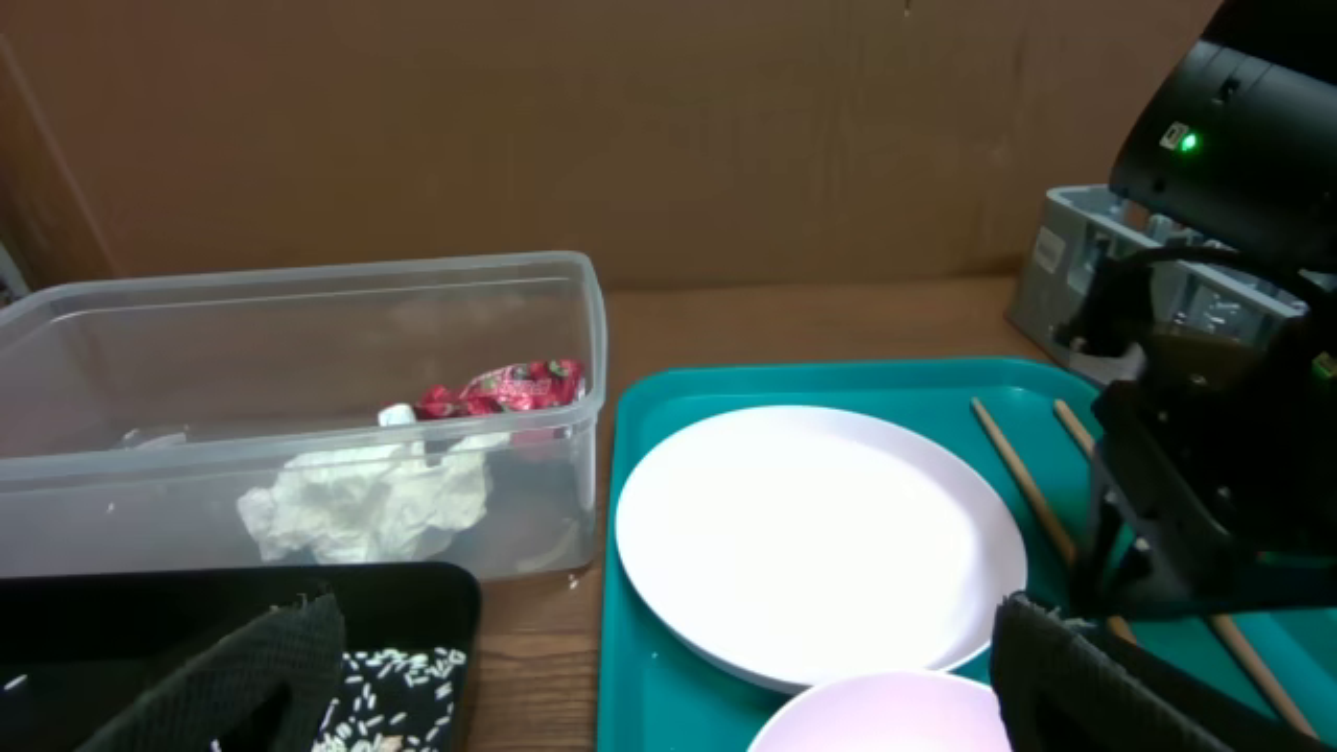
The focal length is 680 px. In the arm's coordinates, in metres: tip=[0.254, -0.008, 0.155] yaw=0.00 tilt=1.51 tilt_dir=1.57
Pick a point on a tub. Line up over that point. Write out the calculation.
Tub: at (314, 293)
Spot straight below the gripper: below the image
Gap right in the image ≈ -0.215 m
Gap up in the image ≈ 0.312 m
Image right, in the arm's axes = (cos(yaw), sin(yaw)) = (cos(0.00), sin(0.00)) = (1.000, 0.000)
Image up, in the arm's axes = (-sin(yaw), cos(yaw)) = (0.000, 1.000)
Move = gap right * image right + gap up * image up = -0.215 * (1.000, 0.000) + 0.312 * (0.000, 1.000) = (-0.215, 0.312) m
Goal = tip + move = (0.254, -0.008) + (-0.215, 0.312) = (0.039, 0.304) m
Length of the move = sqrt((-0.215)^2 + 0.312^2) = 0.379 m
Lined up to begin with (within 0.02 m)? 0.379 >= 0.02, so no
